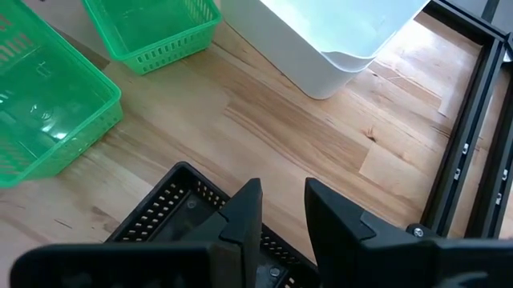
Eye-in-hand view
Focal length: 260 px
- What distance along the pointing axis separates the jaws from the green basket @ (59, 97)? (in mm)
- Approx. 177 millimetres.
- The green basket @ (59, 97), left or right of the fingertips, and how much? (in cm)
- About 22.3 centimetres to the left.
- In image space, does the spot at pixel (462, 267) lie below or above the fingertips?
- In the frame, the spot at pixel (462, 267) is below the fingertips.
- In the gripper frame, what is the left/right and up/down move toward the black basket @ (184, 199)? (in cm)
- It's 8.7 centimetres to the left and 8.8 centimetres down.
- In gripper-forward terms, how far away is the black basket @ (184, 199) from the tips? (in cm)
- About 12.9 centimetres along the axis.
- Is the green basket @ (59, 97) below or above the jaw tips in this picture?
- In the picture, the green basket @ (59, 97) is above the jaw tips.
